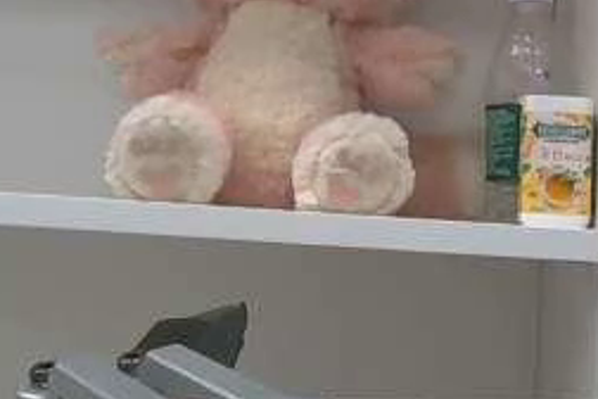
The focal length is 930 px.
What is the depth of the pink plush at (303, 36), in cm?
64.5
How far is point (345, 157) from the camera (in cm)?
54.1
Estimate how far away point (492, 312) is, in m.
0.746
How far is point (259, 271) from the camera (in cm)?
74.3
